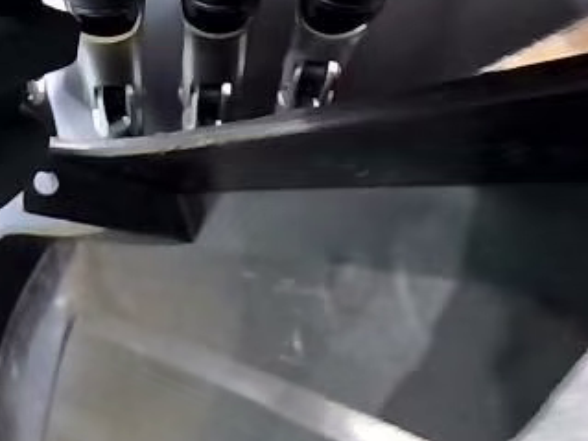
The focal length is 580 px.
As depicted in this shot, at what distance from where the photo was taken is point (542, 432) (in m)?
0.106

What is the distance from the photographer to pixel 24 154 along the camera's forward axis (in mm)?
60

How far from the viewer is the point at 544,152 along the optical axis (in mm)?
103

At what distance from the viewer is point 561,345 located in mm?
108

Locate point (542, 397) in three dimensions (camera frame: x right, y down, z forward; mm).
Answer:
(41, 30, 107)

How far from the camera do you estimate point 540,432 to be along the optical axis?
0.106 meters

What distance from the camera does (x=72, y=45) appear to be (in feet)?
0.205

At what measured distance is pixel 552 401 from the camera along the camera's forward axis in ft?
0.350

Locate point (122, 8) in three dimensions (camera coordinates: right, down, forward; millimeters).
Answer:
(-38, -47, 126)

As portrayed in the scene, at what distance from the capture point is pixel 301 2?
0.128 m

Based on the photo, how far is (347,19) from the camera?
0.127 meters
